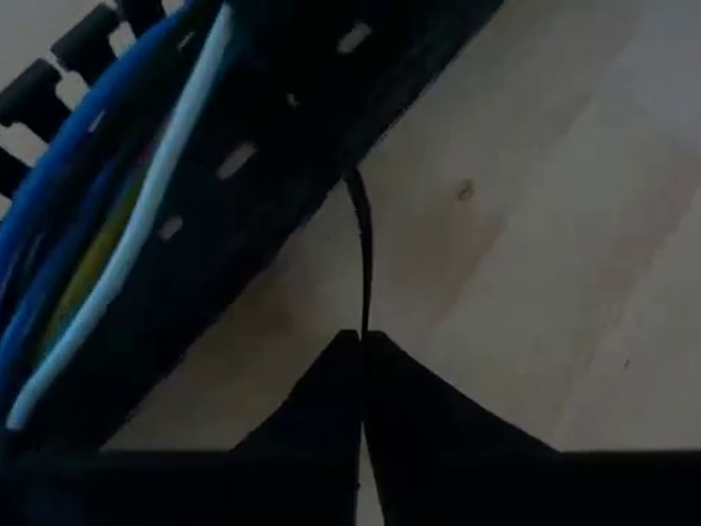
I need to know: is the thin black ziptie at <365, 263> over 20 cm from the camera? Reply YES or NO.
NO
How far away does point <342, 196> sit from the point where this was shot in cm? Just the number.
13.2
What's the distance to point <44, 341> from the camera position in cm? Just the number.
8.1
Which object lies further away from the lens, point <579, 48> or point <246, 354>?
point <579, 48>
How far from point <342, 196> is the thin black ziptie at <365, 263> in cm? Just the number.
2.0
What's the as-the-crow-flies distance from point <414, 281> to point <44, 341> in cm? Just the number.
9.0
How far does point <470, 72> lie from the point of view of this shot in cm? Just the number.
14.5
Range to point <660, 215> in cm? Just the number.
15.0
